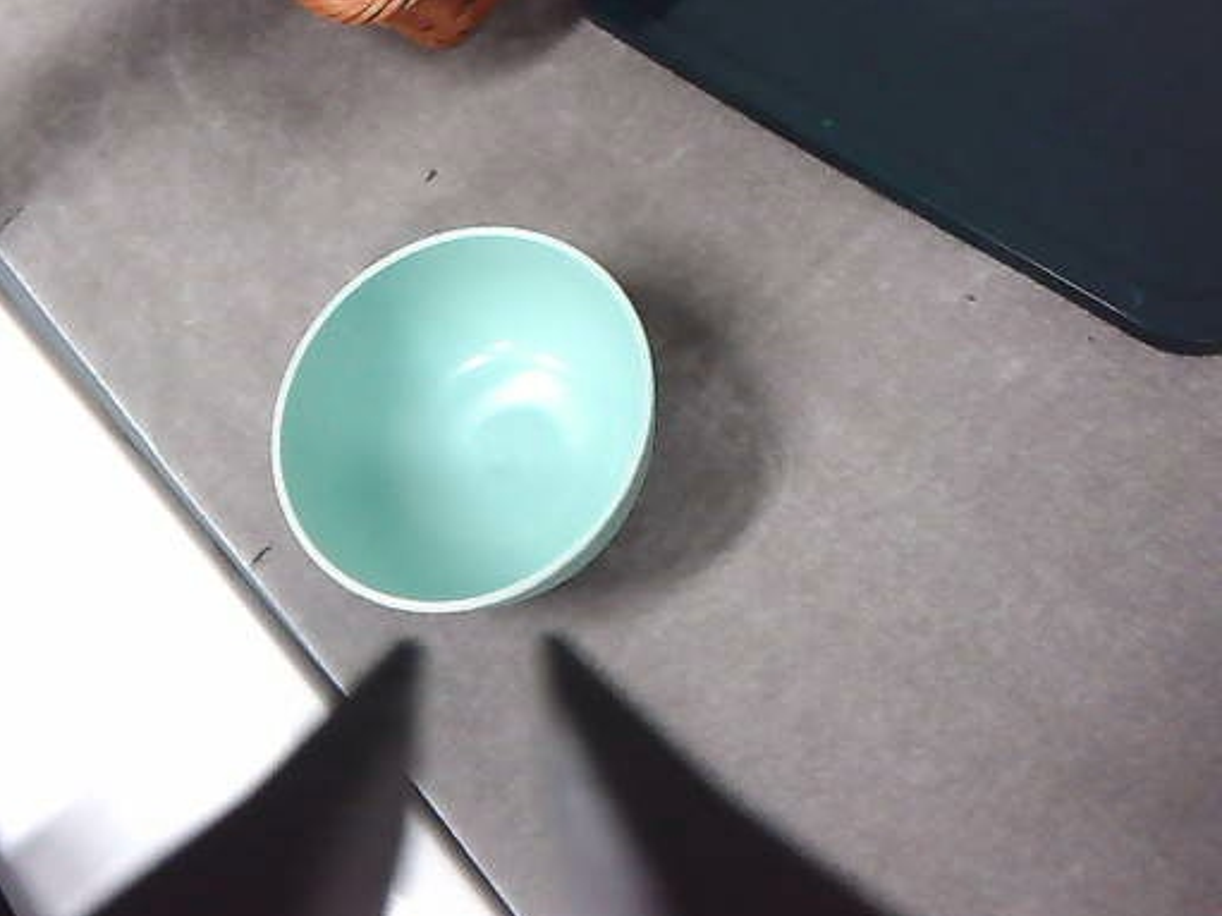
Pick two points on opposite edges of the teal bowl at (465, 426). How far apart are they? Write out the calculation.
Physical size ≈ 11.6 cm
Edges: (462, 230), (462, 608)
Apparent size = 608 − 230 = 378 px
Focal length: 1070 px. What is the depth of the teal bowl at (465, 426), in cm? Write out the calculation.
Depth = focal length × physical size ÷ apparent size = 1070 × 11.6 ÷ 378 = 32.8 cm
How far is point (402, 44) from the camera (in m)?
0.45
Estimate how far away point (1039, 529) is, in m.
0.30
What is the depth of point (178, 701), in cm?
37.2
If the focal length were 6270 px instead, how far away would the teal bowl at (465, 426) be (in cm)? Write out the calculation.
Depth = focal length × physical size ÷ apparent size = 6270 × 11.6 ÷ 378 = 192.4 cm
